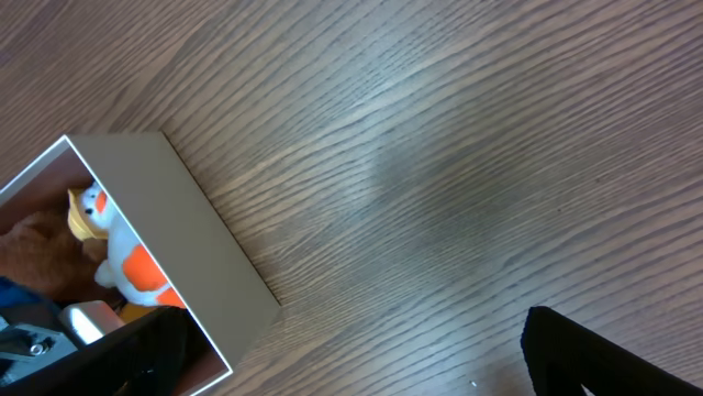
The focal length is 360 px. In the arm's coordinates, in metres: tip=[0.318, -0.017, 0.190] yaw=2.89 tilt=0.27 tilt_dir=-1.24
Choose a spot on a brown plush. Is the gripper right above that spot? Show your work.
Brown plush: at (49, 263)
Going straight down, the gripper lands at: (387, 190)
Gap right in the image ~ -0.270 m
Gap up in the image ~ -0.060 m
Image right, in the arm's axes = (cos(yaw), sin(yaw)) = (cos(2.89), sin(2.89)) = (-0.969, 0.249)
Image up, in the arm's axes = (-sin(yaw), cos(yaw)) = (-0.249, -0.969)
Move = gap right * image right + gap up * image up = -0.270 * (-0.969, 0.249) + (-0.060) * (-0.249, -0.969) = (0.277, -0.009) m
New position = tip + move = (0.318, -0.017) + (0.277, -0.009) = (0.595, -0.026) m
Length of the move = sqrt(0.277**2 + (-0.009)**2) = 0.277 m
Lined up (within 0.02 m)? 0.277 >= 0.02, so no
